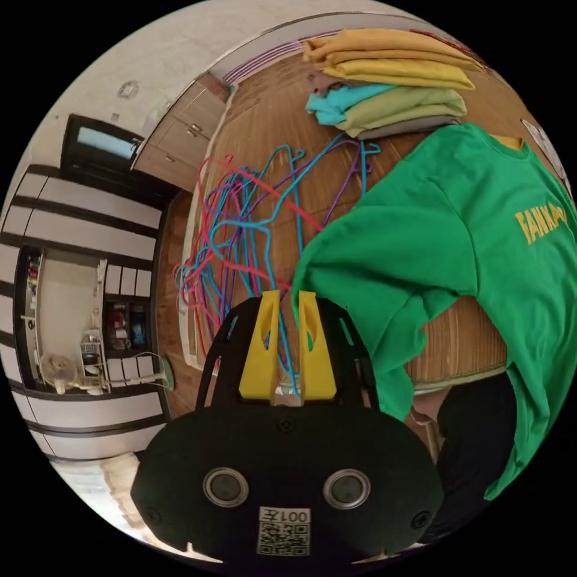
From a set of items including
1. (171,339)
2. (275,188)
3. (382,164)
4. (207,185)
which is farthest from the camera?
(171,339)

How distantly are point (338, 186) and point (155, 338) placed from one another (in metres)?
2.834

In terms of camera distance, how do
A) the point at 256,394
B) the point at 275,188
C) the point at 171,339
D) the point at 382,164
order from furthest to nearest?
the point at 171,339, the point at 275,188, the point at 382,164, the point at 256,394

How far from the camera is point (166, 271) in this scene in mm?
1904

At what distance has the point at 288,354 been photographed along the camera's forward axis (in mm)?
243

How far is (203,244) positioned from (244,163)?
261mm

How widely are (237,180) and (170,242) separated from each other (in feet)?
7.456

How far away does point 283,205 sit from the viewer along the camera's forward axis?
0.298 metres

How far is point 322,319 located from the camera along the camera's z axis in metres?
0.095

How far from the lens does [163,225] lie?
84.89 inches

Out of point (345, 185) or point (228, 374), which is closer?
point (228, 374)

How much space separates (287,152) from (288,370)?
17.57 inches

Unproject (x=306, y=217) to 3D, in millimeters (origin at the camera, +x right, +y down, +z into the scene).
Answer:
(23, -114, 244)

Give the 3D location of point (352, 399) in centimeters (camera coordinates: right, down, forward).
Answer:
(2.5, 4.3, 5.8)

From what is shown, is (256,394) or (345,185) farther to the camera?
(345,185)

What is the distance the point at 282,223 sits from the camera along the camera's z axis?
29.6 centimetres

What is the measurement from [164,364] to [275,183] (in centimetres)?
246.1

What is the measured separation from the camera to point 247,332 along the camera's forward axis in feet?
0.284

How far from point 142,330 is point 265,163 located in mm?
2721

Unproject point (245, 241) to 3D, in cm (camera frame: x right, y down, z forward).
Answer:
(-9.1, -10.0, 31.8)

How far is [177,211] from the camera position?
1.985 m

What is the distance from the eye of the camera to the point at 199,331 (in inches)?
15.14

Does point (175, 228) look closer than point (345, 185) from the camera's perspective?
No
